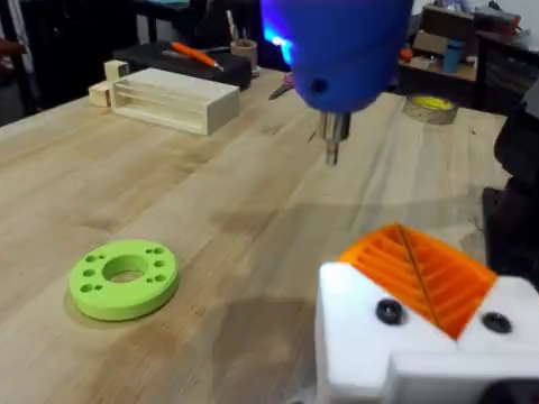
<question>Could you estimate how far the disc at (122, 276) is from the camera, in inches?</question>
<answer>14.7 inches.</answer>
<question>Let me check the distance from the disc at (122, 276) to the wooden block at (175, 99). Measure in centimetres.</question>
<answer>37.7 centimetres.</answer>
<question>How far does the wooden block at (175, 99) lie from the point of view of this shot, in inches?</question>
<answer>26.1 inches.</answer>
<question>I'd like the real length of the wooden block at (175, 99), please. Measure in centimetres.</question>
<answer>21.3 centimetres.</answer>
